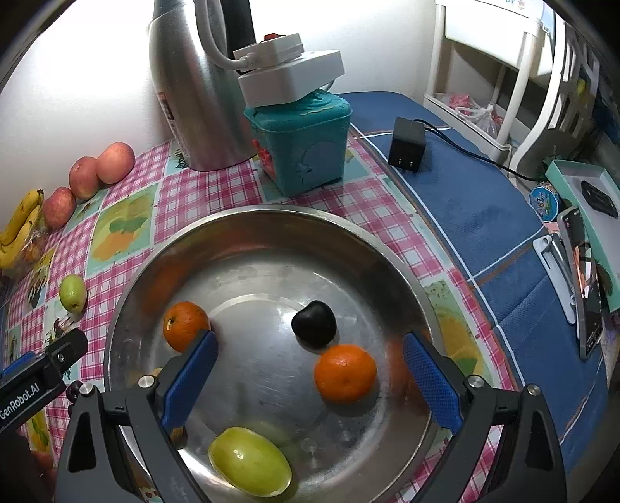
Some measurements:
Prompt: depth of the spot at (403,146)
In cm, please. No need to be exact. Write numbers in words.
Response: Twenty-two centimetres

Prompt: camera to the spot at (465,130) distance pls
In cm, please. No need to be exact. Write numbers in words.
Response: Thirty-two centimetres

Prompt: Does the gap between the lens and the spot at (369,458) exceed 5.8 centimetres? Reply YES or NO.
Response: YES

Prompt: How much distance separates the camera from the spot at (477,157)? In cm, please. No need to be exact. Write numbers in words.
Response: Twenty-five centimetres

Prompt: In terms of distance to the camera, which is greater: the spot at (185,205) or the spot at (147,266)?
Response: The spot at (185,205)

